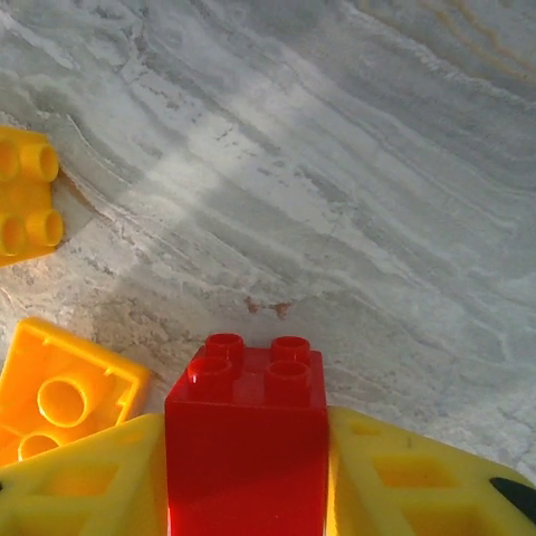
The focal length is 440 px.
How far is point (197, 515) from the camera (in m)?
0.087
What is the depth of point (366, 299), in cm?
11.0
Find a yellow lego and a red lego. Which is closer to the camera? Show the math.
Yellow lego: at (60, 408), depth ≈ 10.7 cm
Red lego: at (247, 441), depth ≈ 8.3 cm
Compare the depths: 8.3 < 10.7
Closer to the camera: red lego
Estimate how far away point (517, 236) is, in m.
0.102
